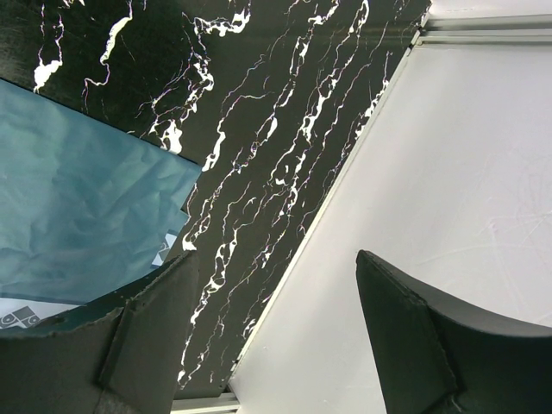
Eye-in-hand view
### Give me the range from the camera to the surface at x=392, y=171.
About 53.3 cm from the camera.

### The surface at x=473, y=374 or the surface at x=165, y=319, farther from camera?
the surface at x=165, y=319

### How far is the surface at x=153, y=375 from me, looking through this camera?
It's 9.6 cm away.

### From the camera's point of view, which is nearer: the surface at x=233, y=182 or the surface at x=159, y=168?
It's the surface at x=159, y=168.

